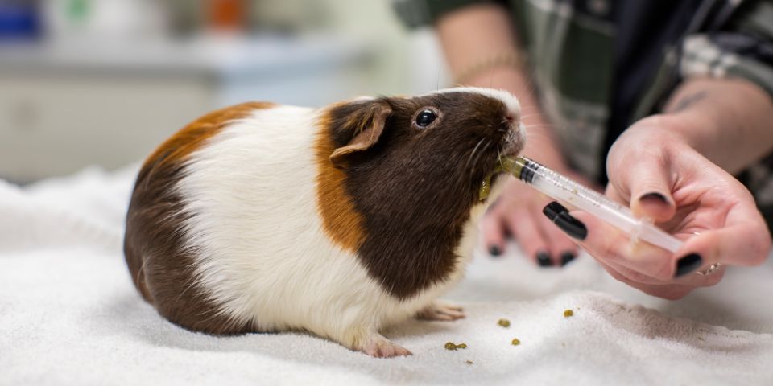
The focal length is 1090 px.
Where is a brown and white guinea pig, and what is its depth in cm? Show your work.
Location: (317, 213)
Opposite edges: (127, 261), (520, 149)
Size in pixels = √((520 - 127)² + (261 - 149)²) = 409 px
True size ≈ 19.9 cm
Distance = focal length × true size / size in pixels = 1090 × 19.9 / 409 = 53.0 cm
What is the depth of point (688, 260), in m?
0.473
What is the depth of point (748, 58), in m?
0.745
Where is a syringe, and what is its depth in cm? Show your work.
Location: (587, 202)
Opposite edges: (502, 158), (679, 247)
Size in pixels = √((679 - 502)² + (247 - 158)²) = 198 px
True size ≈ 9.5 cm
Distance = focal length × true size / size in pixels = 1090 × 9.5 / 198 = 52.3 cm
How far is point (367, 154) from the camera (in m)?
0.528
